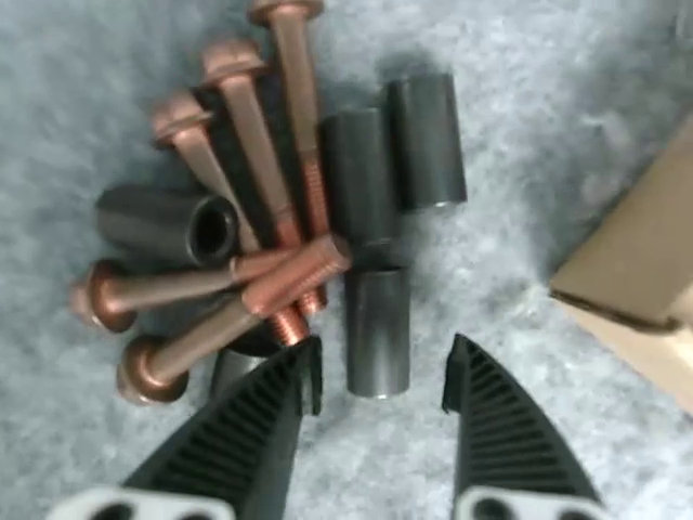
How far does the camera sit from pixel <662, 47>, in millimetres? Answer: 132 millimetres
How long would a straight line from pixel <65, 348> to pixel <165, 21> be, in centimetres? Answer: 9.2 centimetres
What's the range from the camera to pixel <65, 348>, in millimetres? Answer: 136 millimetres
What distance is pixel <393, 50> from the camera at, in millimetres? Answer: 130 millimetres
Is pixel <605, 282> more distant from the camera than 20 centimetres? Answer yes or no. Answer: no
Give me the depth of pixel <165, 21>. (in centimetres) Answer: 12.8 centimetres
